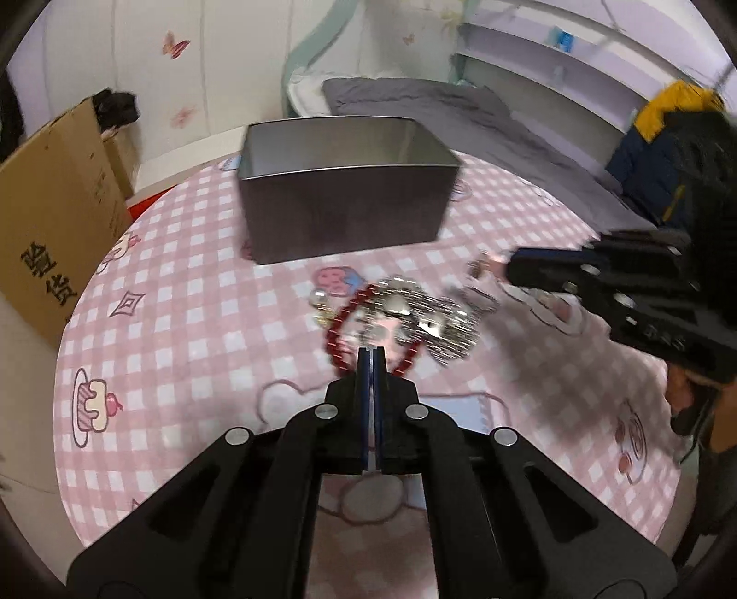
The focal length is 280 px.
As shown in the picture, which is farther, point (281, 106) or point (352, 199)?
point (281, 106)

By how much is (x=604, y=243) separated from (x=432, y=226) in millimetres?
122

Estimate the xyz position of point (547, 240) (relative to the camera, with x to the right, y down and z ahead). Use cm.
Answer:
(17.5, -4.3, 24.3)

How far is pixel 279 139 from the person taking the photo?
202 mm

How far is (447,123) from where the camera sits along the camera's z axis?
0.962m

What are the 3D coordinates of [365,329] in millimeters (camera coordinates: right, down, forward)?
(-3, 26, 160)

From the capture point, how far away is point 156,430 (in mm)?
103

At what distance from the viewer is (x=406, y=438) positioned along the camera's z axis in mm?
69

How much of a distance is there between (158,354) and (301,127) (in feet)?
0.637

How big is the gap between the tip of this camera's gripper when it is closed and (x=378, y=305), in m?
0.042

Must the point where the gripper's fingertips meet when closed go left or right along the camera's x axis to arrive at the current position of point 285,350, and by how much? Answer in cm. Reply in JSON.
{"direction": "left", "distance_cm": 4.6}

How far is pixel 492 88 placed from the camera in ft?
4.481

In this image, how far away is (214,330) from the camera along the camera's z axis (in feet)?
0.484

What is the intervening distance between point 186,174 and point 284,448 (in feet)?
3.629

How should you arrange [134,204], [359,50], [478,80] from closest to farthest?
[134,204], [359,50], [478,80]

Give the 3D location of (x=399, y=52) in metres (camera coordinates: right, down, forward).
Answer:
(0.157, -1.287, 1.200)

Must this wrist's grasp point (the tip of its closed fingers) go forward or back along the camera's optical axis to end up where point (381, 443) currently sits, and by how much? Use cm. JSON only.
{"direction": "back", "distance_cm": 6.1}

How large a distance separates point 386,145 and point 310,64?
124.7 centimetres

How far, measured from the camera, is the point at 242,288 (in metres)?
0.169

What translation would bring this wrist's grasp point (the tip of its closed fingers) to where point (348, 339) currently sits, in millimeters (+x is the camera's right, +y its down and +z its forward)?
(-12, -4, 24)

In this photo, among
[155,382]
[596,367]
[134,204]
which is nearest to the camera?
[155,382]

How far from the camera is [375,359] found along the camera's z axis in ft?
0.355

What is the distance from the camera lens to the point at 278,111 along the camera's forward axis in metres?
1.154

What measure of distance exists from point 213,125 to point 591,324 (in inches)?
56.25

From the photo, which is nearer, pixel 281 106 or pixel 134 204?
pixel 134 204

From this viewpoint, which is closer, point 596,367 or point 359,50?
point 596,367

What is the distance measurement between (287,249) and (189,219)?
0.357 ft
